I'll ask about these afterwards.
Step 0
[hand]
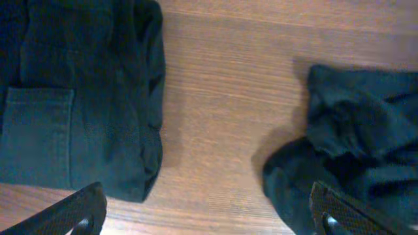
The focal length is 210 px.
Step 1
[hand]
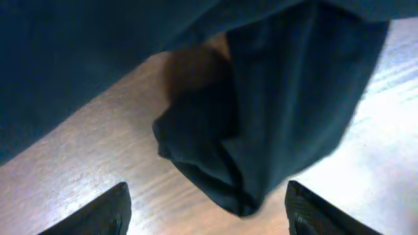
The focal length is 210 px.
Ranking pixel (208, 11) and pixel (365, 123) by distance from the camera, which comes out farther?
pixel (365, 123)

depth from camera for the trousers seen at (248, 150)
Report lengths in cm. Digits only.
10.9

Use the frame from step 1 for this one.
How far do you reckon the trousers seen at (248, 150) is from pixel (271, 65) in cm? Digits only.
4.4

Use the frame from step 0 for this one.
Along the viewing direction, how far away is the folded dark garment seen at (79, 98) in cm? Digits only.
18.0

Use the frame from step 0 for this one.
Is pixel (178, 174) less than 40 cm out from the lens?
Yes

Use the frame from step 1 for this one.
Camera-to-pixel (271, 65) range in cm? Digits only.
10.7

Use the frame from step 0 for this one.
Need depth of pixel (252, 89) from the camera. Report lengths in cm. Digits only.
26.4

